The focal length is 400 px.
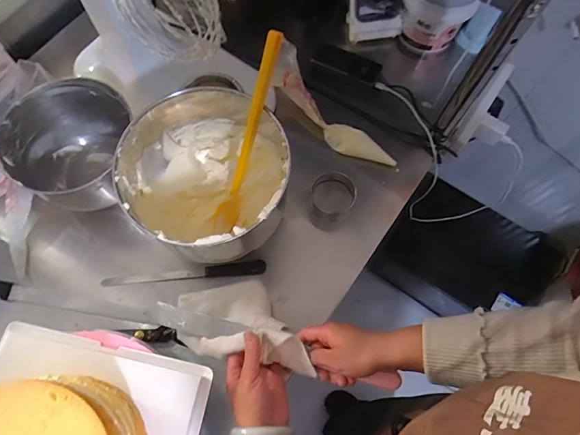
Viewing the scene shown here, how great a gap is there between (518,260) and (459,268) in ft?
0.56

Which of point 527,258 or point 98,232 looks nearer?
point 98,232

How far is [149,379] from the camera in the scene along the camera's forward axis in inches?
18.29

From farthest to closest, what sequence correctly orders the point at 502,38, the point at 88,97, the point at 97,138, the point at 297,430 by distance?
the point at 297,430 → the point at 97,138 → the point at 88,97 → the point at 502,38

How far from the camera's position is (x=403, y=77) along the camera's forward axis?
0.85 m

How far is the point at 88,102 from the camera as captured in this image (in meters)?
0.66

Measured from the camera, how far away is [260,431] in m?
0.45

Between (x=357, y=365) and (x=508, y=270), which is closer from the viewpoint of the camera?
(x=357, y=365)

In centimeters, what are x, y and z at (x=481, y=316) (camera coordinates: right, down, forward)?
(21.8, 11.3, 46.0)

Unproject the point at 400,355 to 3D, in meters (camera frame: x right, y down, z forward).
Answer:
(0.129, 0.162, 0.470)

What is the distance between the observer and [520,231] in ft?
3.96

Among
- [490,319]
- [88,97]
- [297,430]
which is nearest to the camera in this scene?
[490,319]

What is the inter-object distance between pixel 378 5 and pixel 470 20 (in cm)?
17.1

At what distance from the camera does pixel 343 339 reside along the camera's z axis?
0.49 m

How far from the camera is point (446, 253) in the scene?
4.161ft

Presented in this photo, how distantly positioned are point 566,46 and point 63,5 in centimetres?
100.0

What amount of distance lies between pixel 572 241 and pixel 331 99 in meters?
0.89

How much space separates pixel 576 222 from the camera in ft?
3.73

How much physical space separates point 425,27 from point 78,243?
73.8 centimetres

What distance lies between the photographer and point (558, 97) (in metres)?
0.87

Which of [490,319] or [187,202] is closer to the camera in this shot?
[490,319]

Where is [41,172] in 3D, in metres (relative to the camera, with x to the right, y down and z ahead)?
(-0.422, -0.077, 0.661)

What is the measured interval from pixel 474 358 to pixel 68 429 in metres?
0.42
